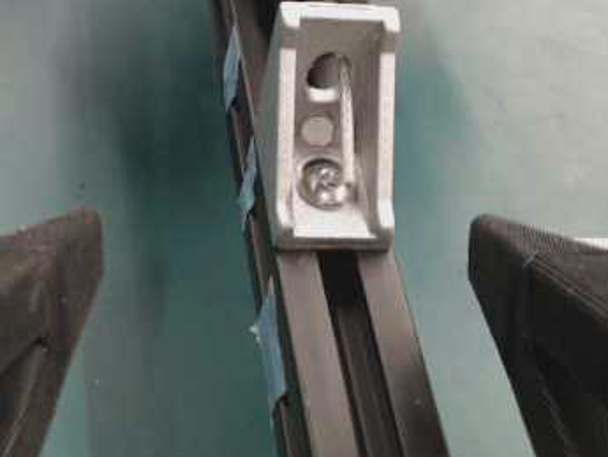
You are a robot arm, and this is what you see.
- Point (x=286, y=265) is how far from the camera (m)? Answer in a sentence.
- I'd say 0.170 metres.
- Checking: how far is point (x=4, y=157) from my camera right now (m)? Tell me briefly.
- Looks like 0.224 metres.
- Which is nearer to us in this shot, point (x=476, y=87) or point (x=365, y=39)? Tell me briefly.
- Point (x=365, y=39), I think.
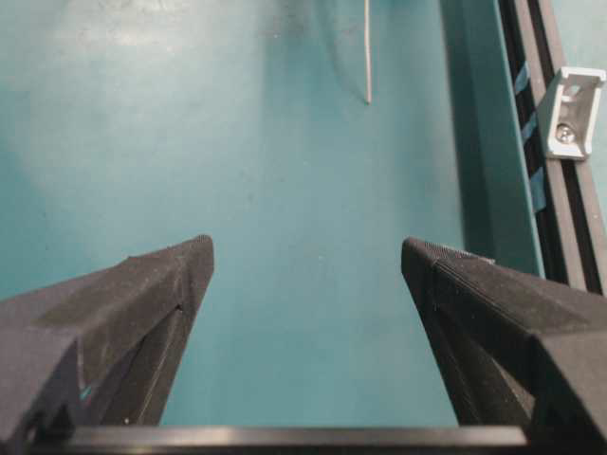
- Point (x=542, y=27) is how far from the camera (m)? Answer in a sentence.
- I'd say 0.302 metres.
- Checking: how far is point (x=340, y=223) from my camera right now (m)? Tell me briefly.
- Looks like 0.281 metres.
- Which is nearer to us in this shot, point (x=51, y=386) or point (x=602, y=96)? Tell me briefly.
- Point (x=51, y=386), I think.
